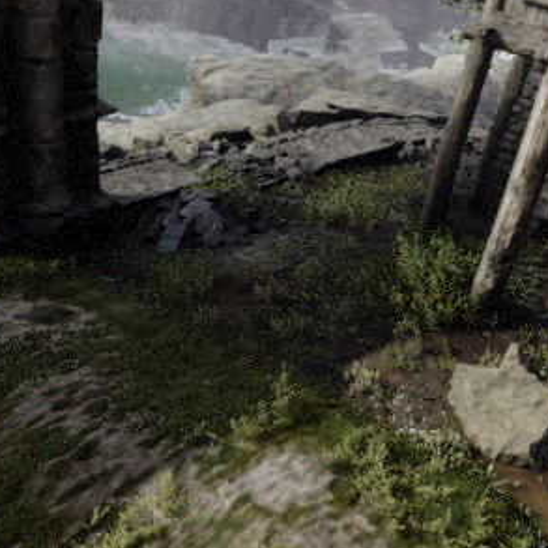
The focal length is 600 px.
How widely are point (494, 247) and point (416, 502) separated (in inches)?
142

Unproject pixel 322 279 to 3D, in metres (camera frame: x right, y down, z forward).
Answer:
(0.82, 0.05, 9.64)

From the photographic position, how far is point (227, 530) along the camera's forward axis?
5.33m

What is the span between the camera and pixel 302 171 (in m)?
15.1

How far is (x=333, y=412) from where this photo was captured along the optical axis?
259 inches

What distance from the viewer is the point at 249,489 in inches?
222

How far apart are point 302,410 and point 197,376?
4.07ft

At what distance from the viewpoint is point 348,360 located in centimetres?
763

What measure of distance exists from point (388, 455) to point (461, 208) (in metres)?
8.33

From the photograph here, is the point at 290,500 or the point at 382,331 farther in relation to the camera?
the point at 382,331

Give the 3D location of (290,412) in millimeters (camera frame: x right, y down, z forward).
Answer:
(238, 1348, 6548)

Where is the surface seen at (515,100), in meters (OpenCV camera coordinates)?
(5.02, -3.59, 11.43)

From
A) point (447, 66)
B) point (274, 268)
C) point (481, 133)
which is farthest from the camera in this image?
point (447, 66)

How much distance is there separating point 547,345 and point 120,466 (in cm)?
530

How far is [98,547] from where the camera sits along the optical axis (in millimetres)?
5225

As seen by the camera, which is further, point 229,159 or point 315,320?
point 229,159

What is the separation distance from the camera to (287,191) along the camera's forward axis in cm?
1388

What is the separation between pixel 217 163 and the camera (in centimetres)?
1425

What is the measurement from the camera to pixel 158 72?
3319 centimetres

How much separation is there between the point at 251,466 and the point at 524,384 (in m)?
2.93

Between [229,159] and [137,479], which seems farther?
[229,159]

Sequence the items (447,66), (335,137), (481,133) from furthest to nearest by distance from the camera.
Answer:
(447,66) > (481,133) > (335,137)

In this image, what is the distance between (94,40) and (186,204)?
353cm
